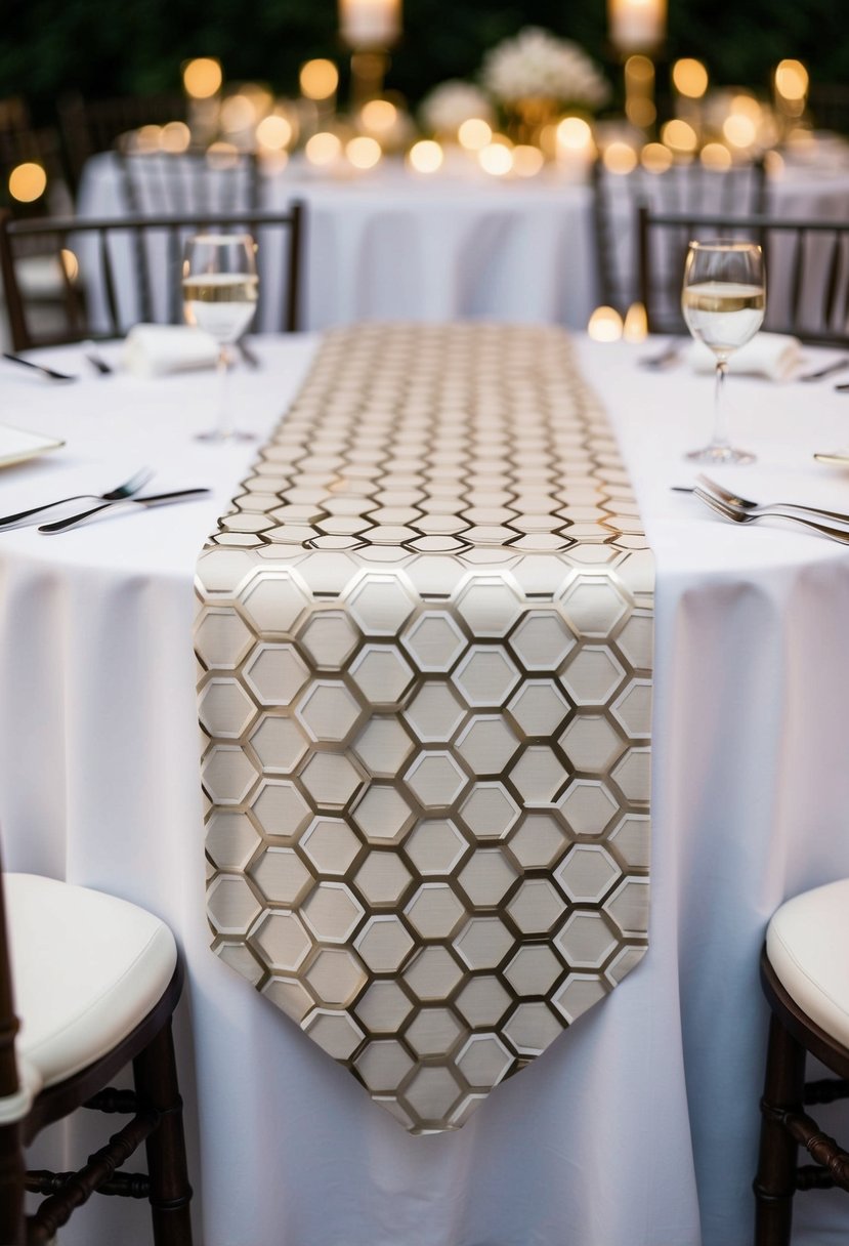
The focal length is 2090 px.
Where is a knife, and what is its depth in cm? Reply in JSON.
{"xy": [123, 502], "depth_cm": 190.3}
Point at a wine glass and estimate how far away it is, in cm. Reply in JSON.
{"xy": [723, 322], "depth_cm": 199.4}
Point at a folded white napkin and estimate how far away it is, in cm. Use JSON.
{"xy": [755, 357], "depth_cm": 237.4}
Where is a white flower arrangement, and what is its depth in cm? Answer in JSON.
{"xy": [543, 71], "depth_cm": 436.0}
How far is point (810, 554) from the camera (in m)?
1.82
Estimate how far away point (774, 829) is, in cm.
186.7
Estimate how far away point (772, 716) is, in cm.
183.3
